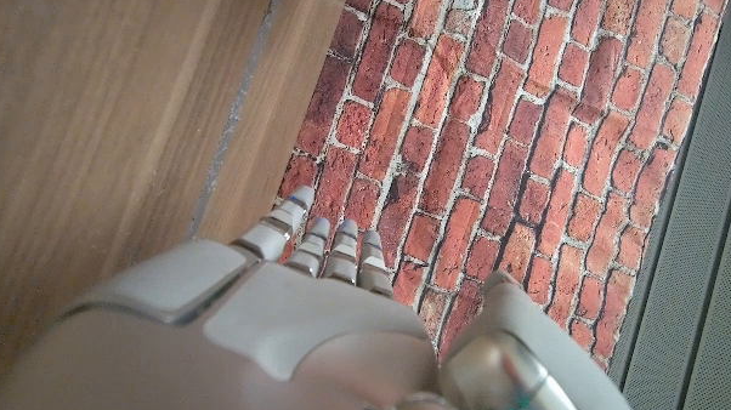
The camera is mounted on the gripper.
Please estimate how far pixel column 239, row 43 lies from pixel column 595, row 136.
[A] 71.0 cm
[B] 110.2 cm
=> A
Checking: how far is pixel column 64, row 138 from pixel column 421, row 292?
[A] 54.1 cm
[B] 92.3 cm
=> A
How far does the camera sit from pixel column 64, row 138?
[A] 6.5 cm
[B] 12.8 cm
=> B
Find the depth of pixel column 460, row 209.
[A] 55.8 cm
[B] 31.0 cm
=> A
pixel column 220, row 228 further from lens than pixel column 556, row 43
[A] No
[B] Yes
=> A
